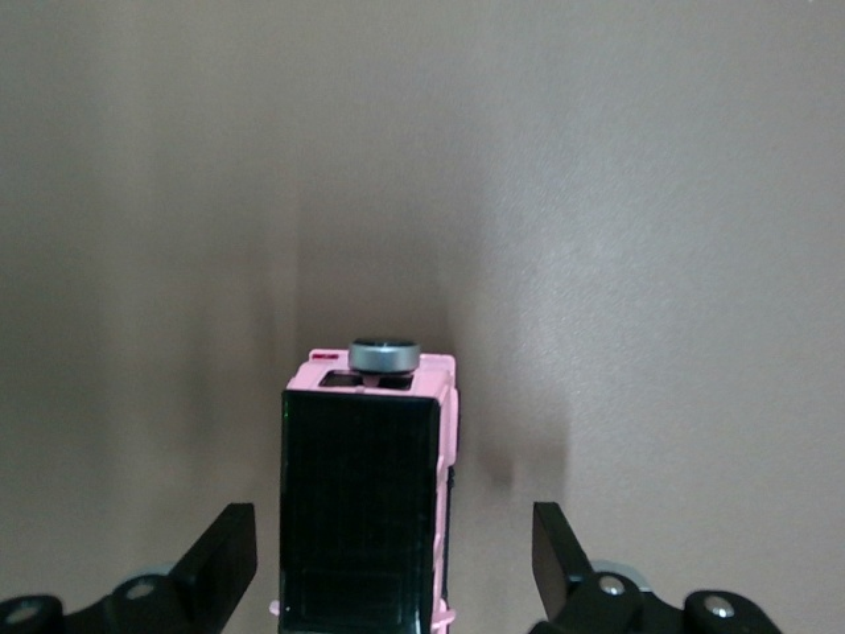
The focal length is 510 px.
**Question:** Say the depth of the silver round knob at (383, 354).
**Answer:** Maybe 0.138 meters.

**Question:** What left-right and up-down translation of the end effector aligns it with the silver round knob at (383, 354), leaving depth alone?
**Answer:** The move is 0.001 meters left and 0.056 meters up.

